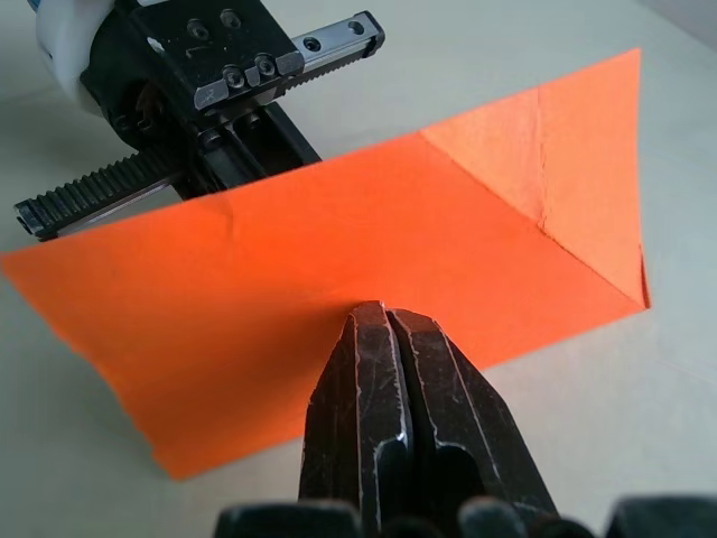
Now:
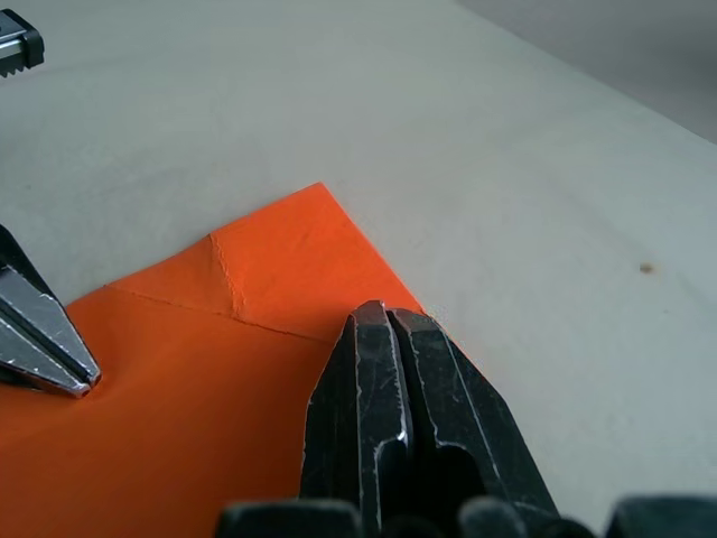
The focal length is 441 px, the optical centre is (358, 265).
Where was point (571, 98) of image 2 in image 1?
out of view
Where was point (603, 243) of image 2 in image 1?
out of view
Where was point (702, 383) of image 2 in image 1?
out of view
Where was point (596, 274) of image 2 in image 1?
out of view
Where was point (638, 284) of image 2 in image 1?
out of view
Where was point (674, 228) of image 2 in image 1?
out of view
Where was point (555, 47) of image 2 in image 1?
out of view
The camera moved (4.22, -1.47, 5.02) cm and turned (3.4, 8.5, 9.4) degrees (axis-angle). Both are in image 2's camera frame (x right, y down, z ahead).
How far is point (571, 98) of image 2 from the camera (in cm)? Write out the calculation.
In image 1: out of view, so can't triangulate
Depth ≈ 16.8 cm
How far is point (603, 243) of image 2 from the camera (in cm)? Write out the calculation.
In image 1: out of view, so can't triangulate
Depth ≈ 12.4 cm
